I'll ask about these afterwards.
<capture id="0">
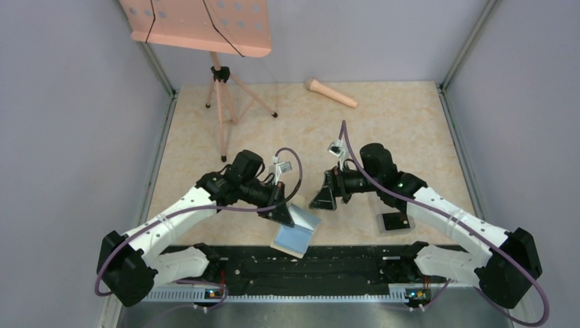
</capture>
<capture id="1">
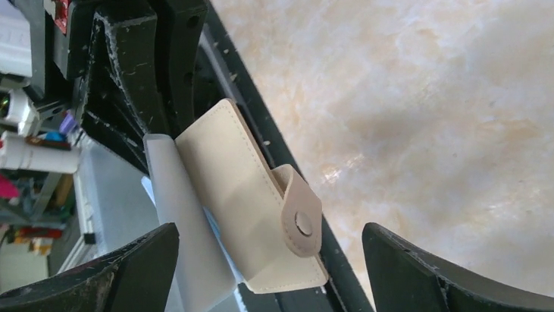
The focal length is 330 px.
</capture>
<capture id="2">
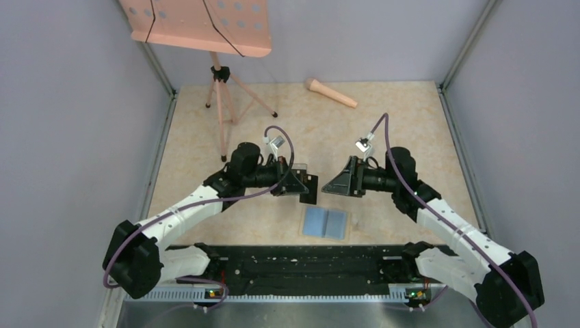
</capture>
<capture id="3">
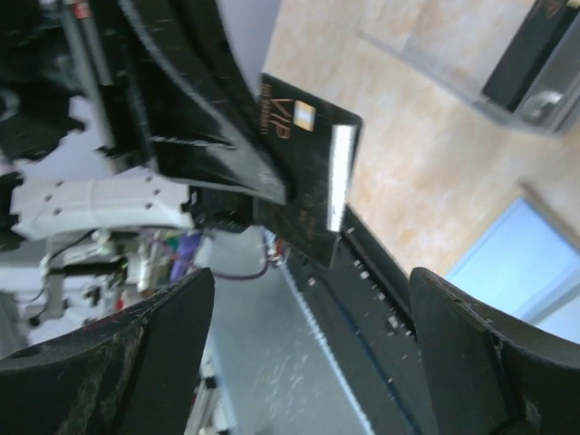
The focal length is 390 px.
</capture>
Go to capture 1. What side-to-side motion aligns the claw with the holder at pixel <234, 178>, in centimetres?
Looks like 1.9 centimetres left.
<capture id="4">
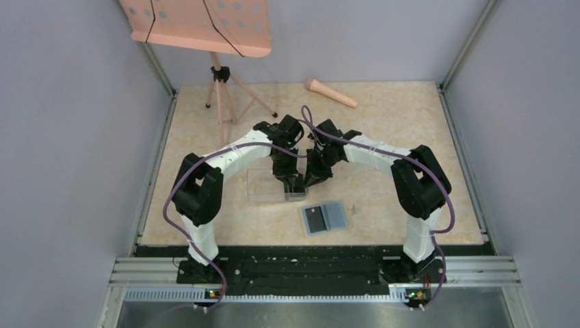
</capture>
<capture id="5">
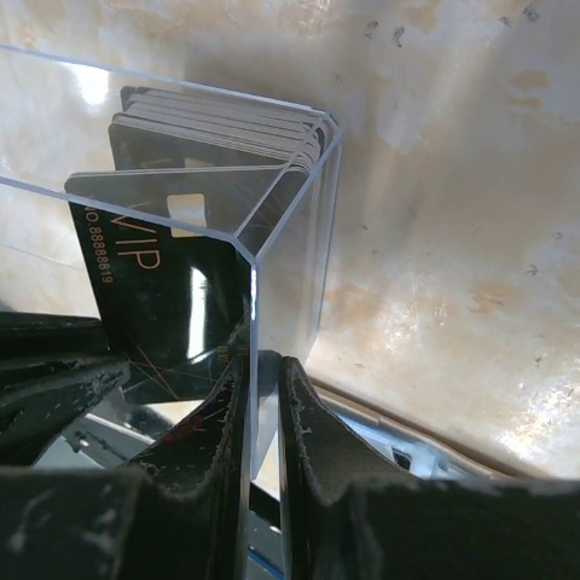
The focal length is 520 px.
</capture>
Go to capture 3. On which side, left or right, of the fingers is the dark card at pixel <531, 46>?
I'd say right.
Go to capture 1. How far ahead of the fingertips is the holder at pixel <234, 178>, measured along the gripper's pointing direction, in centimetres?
That'd be 3.2 centimetres.
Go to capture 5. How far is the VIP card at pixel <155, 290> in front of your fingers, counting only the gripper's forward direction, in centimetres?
Around 0.6 centimetres forward.
